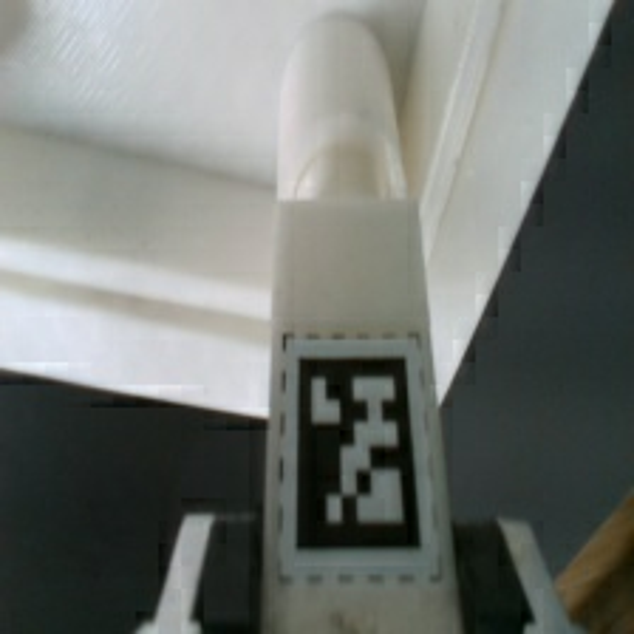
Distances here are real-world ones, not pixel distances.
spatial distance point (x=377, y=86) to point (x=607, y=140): 3.2 inches
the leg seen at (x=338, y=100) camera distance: 3.8 inches
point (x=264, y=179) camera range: 5.6 inches
